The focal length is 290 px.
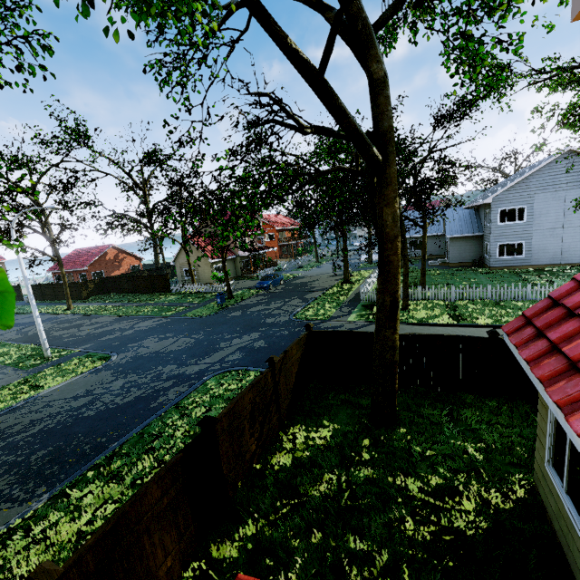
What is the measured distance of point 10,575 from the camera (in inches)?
211

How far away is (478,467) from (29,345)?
86.3 feet

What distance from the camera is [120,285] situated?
126 ft

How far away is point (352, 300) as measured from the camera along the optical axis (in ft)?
74.2

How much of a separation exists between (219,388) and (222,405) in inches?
48.9

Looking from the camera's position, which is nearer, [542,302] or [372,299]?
[542,302]

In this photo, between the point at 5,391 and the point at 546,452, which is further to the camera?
the point at 5,391

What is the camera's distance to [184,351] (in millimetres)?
16062

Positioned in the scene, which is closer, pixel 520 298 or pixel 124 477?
pixel 124 477

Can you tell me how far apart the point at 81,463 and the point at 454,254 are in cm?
3376

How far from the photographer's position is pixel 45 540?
6.03 m

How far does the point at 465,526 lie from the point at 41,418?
44.9 feet

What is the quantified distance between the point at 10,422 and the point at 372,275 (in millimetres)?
24630

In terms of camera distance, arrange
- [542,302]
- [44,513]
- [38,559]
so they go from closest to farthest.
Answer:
[542,302]
[38,559]
[44,513]

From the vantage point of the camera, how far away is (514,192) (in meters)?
24.7

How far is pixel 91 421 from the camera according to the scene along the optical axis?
10.3 meters

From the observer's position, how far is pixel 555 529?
15.6 feet

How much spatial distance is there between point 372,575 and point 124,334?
20.6 metres

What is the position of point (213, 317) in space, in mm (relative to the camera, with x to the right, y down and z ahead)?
(-5925, 2139, 22438)

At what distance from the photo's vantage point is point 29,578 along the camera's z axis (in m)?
3.15

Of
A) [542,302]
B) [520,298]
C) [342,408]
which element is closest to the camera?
[542,302]

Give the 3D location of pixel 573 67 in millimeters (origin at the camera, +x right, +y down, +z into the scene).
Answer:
(13649, -10723, 13977)

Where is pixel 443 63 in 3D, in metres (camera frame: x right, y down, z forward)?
(8.69, -12.79, 16.41)
